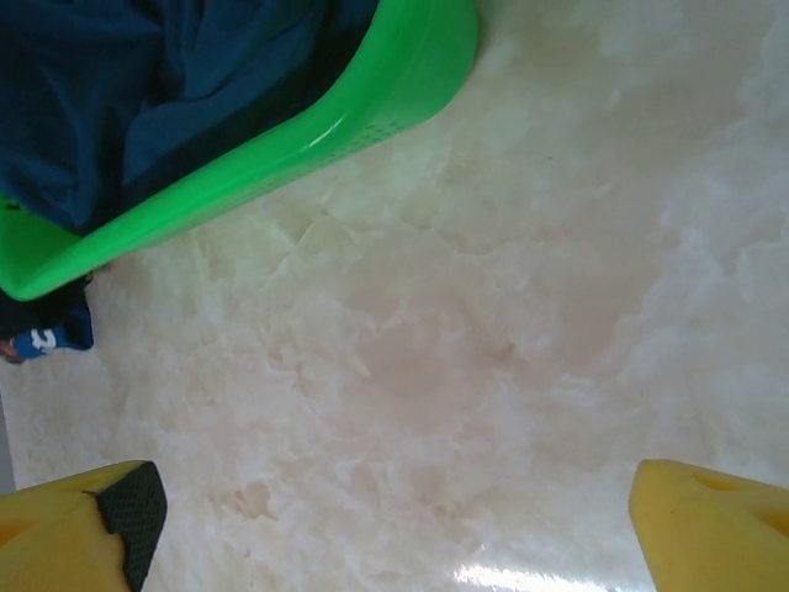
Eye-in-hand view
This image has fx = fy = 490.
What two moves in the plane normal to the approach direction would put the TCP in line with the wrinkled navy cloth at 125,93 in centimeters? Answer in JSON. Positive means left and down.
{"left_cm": 17.9, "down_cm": -5.8}
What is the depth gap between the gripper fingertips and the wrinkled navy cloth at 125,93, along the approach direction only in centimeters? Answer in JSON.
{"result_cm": 28.0}
